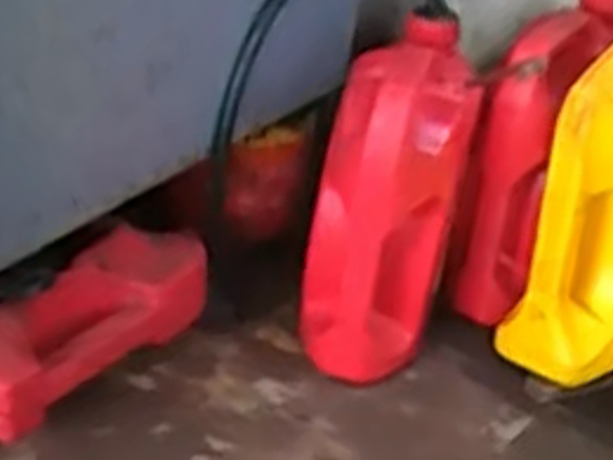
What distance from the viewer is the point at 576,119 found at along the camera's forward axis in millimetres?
1037

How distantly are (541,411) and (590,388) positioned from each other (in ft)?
0.16

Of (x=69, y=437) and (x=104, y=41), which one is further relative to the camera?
(x=69, y=437)

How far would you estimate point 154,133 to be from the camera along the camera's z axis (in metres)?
1.01

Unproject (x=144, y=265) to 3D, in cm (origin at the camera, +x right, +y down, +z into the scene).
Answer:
(-13.8, 3.0, 115.7)

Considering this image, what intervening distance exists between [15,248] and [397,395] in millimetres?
365

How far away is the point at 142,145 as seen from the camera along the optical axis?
1.00m

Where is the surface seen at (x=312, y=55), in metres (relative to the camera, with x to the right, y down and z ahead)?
(0.003, -0.141, 1.122)

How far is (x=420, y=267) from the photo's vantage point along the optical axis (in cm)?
112.3

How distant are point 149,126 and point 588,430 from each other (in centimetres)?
44.8

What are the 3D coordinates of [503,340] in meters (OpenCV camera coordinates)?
(0.163, 0.094, 1.169)

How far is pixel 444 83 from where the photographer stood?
1.07m

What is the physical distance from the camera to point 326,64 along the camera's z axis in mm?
1148

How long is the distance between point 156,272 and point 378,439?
233 mm

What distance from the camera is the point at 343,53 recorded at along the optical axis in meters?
1.15

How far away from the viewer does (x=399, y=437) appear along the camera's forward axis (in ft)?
3.62

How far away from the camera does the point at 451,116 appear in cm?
107.7

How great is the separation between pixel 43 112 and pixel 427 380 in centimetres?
42.3

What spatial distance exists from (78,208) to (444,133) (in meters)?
0.29
